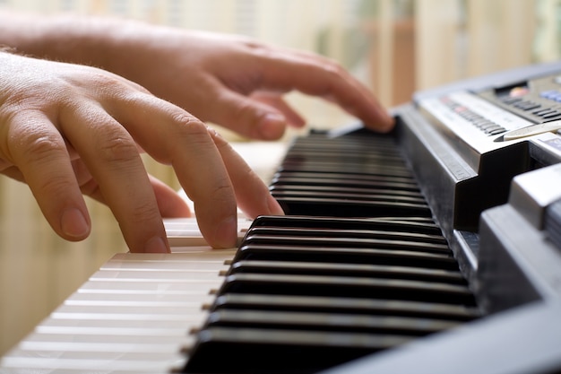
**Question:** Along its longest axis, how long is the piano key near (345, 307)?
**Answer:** ~0.085 m

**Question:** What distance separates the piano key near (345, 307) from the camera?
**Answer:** ~0.325 m

